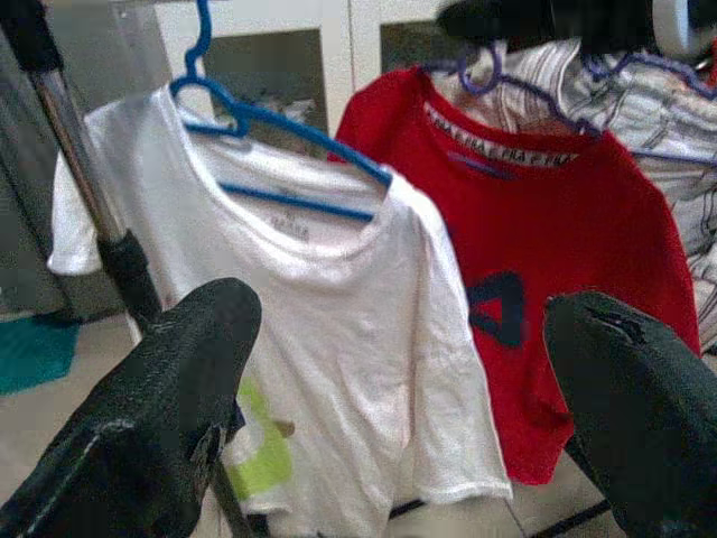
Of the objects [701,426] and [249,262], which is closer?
[701,426]

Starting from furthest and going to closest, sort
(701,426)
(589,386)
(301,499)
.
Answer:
(301,499) > (589,386) > (701,426)

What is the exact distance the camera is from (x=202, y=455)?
7.4 centimetres

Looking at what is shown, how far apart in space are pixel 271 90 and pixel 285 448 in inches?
30.98

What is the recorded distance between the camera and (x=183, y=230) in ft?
1.270

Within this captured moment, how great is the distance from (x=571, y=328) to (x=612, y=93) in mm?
426

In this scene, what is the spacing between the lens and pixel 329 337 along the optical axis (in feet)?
1.326

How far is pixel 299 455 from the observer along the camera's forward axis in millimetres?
547

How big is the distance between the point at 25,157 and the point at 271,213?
1.138 m

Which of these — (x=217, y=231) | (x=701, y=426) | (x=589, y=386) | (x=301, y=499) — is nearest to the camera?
(x=701, y=426)

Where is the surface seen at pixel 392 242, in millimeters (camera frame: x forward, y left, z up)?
(318, -22, 20)

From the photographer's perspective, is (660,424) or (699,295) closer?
(660,424)

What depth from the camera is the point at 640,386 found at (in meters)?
0.071

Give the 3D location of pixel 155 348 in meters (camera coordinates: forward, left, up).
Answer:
(0.070, 0.032, -0.012)

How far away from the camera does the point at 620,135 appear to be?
16.98 inches

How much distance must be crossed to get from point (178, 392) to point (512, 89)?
42.2 centimetres

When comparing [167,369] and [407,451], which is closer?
[167,369]

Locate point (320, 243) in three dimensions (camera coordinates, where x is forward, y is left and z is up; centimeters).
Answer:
(35.8, 3.2, 2.1)

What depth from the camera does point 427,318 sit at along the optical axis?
0.341 m

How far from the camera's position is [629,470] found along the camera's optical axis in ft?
0.241

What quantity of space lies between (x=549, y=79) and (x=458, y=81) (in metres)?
0.099

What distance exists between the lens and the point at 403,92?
0.447m

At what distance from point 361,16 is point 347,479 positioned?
865 millimetres
